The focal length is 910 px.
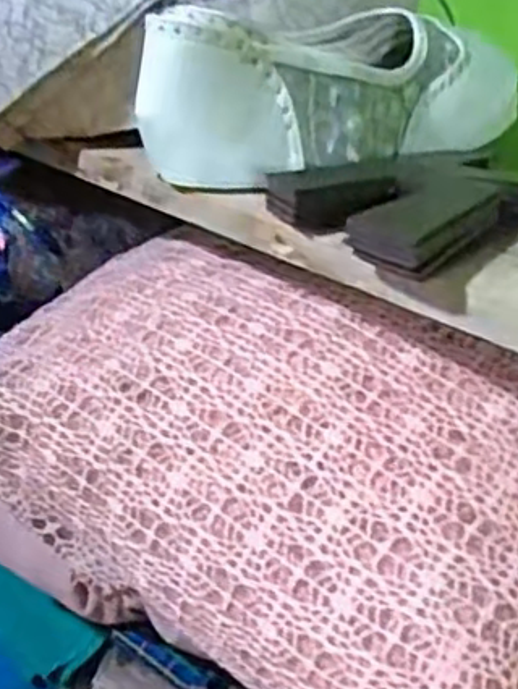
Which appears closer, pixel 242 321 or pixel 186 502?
pixel 186 502

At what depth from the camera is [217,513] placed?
0.366 m

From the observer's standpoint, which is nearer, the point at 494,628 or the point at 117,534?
the point at 494,628

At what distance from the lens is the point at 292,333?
0.409 metres

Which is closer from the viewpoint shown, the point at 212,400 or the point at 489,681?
the point at 489,681

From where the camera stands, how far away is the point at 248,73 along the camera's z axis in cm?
42.0

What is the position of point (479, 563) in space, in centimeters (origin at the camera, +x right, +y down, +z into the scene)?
(8.1, 8.1, 33.5)

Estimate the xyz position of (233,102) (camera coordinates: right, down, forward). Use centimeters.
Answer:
(-1.1, -10.9, 41.9)

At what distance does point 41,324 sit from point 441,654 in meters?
0.258

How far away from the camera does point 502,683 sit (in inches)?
12.41

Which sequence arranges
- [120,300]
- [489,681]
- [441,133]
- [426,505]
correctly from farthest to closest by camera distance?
[441,133] → [120,300] → [426,505] → [489,681]

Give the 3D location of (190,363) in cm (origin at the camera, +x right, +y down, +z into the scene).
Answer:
(-3.1, 0.9, 40.6)

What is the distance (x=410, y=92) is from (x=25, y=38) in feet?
0.664

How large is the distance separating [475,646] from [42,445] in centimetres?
20.7

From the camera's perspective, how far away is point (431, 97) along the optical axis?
19.83 inches

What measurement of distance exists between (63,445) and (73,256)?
0.481 ft

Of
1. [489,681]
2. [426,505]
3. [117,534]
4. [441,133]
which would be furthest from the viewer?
[441,133]

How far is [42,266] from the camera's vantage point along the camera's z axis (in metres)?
0.511

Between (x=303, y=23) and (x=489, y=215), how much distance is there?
190 millimetres

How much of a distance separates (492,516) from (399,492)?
36 mm

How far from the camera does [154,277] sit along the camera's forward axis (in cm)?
46.5

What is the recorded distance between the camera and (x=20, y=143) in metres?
0.504

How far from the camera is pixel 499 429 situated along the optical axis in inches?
14.55
